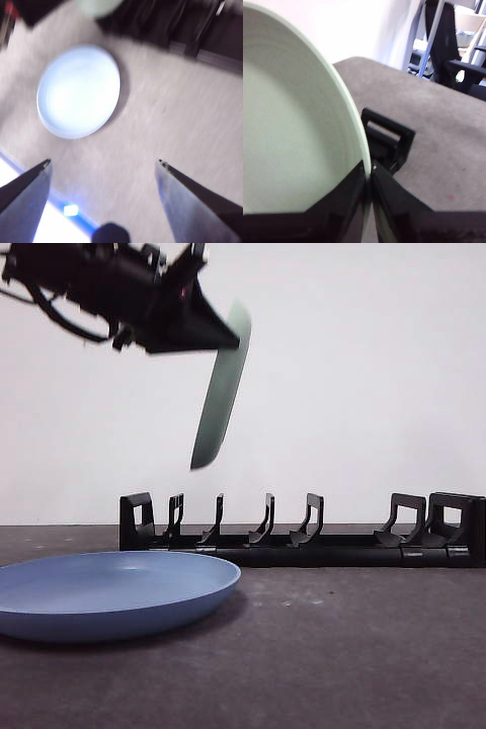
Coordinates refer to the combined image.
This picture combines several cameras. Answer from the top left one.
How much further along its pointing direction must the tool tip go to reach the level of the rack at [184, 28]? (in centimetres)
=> ~35.1 centimetres
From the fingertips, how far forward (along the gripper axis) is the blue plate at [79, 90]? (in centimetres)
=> ~37.8 centimetres
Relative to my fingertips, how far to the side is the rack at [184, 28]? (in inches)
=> right: 5.7 inches
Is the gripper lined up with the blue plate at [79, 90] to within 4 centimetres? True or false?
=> false
